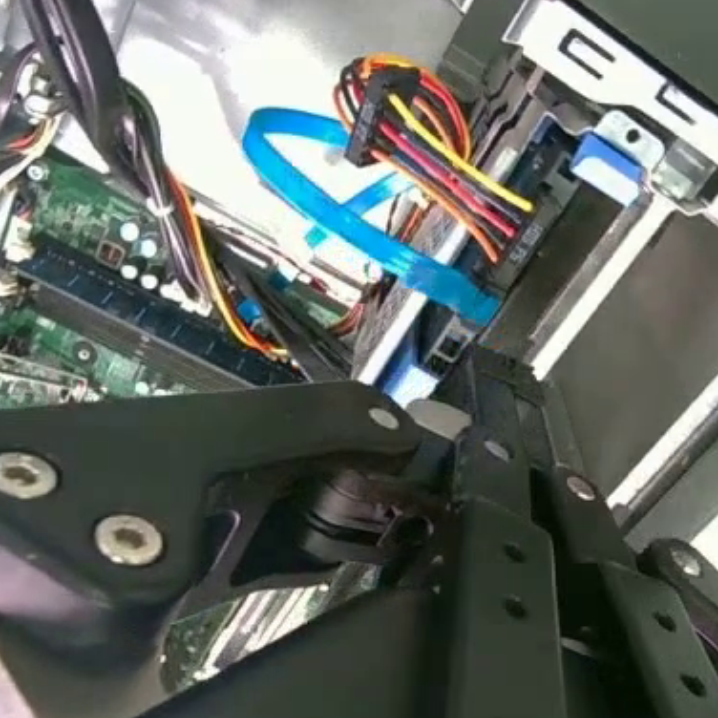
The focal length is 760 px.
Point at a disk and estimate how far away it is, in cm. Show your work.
Position in the image: (598, 165)
Opposite edges: (577, 148), (643, 191)
Apparent size = sqrt((643 - 577)^2 + (191 - 148)^2) = 79 px
Real size ≈ 1.9 cm
Distance = focal length * real size / apparent size = 760 * 1.9 / 79 = 18.3 cm
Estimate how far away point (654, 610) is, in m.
0.095
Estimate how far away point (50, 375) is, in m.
0.363
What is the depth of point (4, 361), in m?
0.351
